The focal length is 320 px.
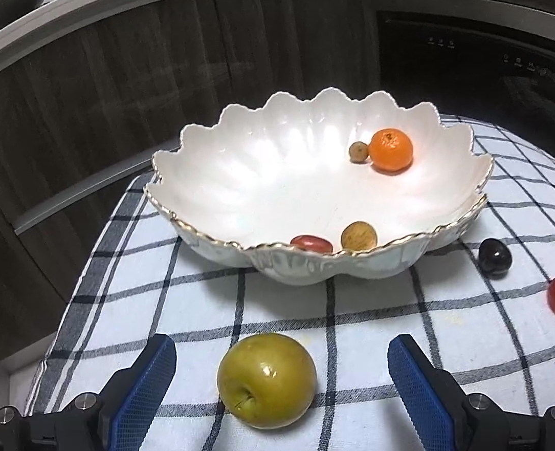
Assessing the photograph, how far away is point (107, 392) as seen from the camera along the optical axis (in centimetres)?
7.0

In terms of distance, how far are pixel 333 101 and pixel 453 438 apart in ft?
1.19

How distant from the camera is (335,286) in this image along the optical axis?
211 millimetres

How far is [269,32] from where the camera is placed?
61.3 centimetres

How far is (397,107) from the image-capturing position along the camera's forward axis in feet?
1.04

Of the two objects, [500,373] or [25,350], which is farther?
[25,350]

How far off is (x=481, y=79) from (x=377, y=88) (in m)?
0.33

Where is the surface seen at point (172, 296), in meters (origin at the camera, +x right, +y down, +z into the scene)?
(-0.079, 0.052, 0.222)

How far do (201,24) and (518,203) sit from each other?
2.058 ft

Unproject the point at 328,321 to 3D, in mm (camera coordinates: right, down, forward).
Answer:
(32, 60, 190)

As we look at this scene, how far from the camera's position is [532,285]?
6.89 inches

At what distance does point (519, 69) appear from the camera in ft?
1.32

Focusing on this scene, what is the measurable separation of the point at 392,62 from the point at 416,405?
814mm

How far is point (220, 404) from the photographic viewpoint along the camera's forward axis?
0.15m

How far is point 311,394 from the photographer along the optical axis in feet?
0.43

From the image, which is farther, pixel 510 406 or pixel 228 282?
pixel 228 282

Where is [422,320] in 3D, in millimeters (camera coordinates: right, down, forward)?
(92, 59, 177)

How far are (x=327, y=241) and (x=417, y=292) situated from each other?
0.239ft

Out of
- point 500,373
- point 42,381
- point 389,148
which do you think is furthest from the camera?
point 389,148

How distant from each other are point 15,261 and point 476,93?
1.10 metres

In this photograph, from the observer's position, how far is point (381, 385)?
149 millimetres

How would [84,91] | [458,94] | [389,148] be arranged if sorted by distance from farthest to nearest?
[458,94]
[84,91]
[389,148]
